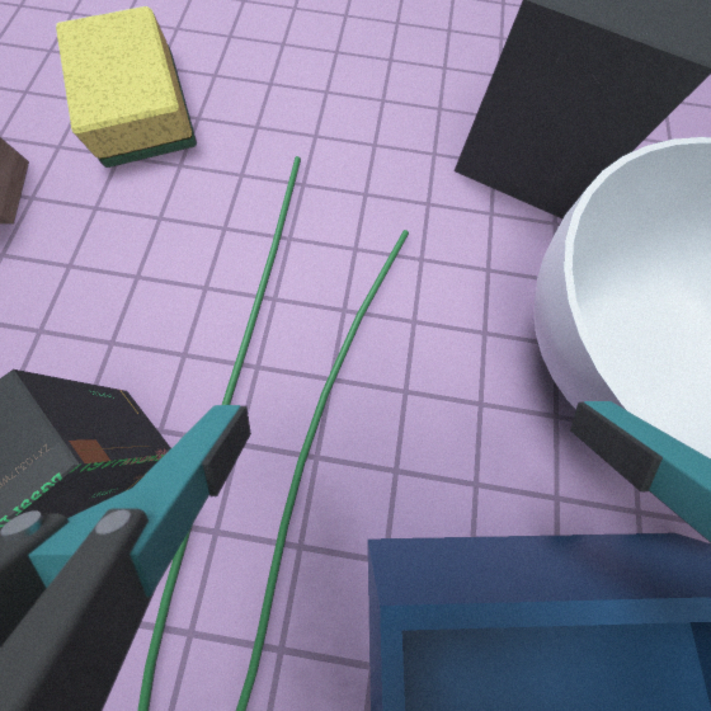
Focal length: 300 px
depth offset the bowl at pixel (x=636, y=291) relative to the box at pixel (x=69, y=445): 0.078 metres
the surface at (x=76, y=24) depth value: 0.195 metres
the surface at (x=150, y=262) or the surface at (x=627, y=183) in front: the surface at (x=627, y=183)
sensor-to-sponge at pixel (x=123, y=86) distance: 0.183 metres
